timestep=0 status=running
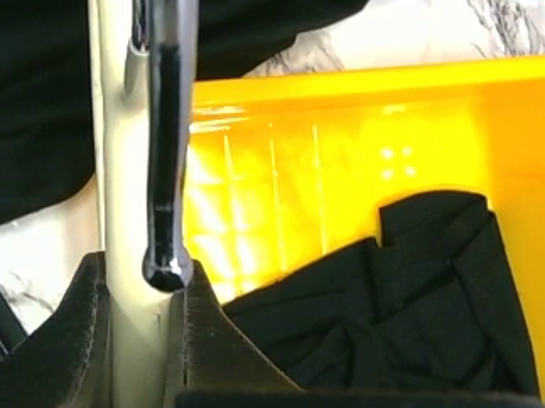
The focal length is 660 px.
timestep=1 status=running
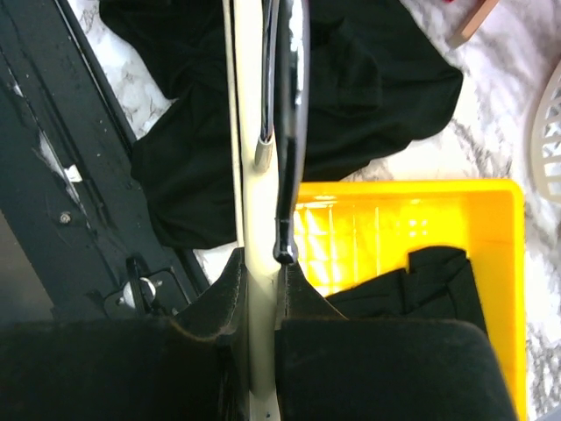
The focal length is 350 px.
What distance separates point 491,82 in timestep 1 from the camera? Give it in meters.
Estimated at 0.386m.

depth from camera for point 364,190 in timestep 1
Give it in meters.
Roughly 0.303m from the viewpoint.

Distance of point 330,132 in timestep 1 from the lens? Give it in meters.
Looks like 0.323m.

